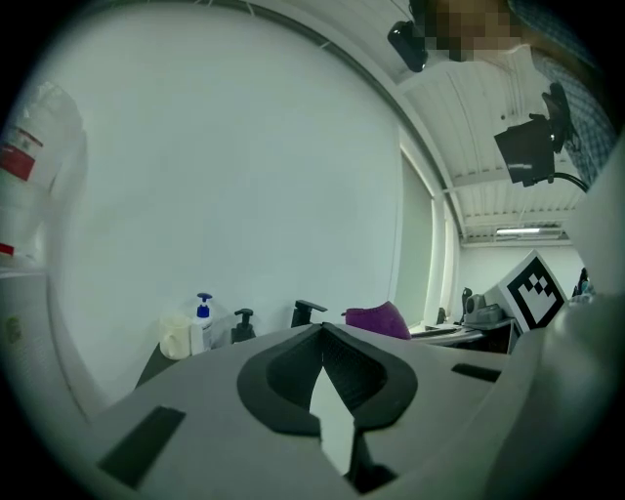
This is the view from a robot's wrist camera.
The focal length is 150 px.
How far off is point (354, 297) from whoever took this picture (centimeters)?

Approximately 67.6 cm

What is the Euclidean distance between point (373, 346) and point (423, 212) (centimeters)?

Approximately 224.7 cm

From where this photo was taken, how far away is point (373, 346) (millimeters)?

Approximately 66 mm

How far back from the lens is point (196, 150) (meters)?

Approximately 0.321 m

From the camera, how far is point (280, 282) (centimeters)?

Approximately 47.7 cm

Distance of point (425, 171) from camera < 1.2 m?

No

